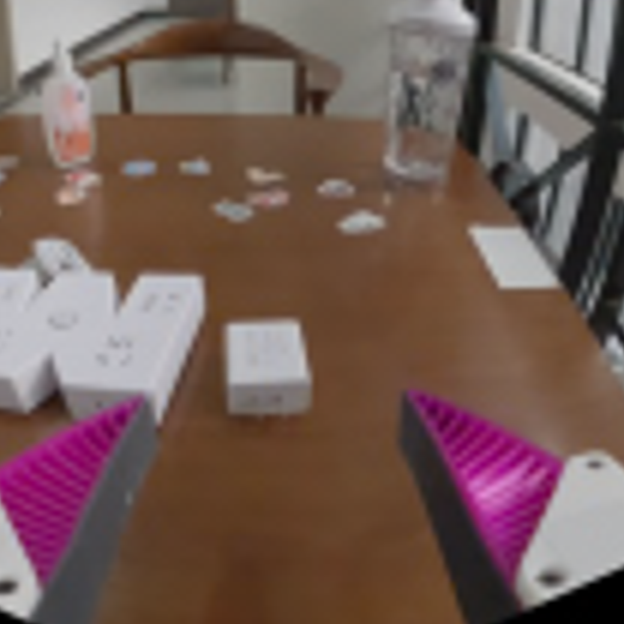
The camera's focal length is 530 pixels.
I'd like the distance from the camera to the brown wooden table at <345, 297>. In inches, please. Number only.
15.3

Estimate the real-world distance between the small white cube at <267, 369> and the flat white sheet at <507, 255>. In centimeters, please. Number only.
26.2

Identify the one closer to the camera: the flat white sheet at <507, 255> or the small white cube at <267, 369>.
small white cube

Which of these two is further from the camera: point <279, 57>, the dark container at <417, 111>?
point <279, 57>

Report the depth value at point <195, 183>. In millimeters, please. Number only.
526

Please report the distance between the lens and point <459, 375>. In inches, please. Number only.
12.9

